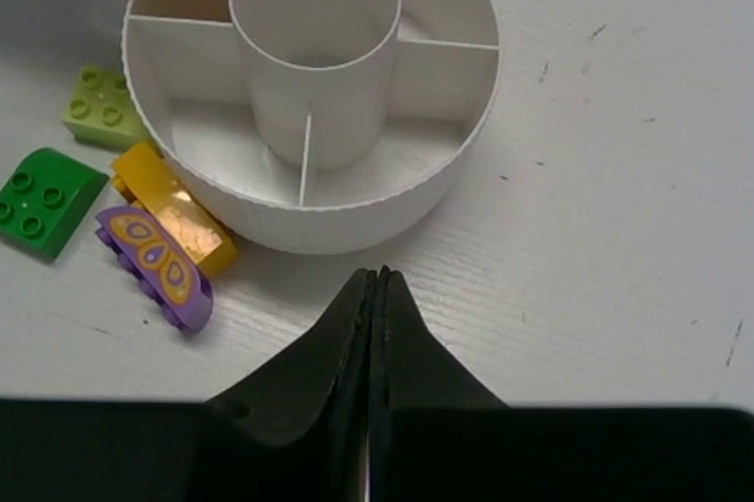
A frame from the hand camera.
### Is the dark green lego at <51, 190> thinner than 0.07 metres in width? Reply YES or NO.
YES

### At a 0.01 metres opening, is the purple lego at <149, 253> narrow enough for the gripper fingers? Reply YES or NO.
NO

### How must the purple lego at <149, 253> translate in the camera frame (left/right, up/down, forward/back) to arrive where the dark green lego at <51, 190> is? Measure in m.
left: 0.053, up: 0.028 and forward: 0.018

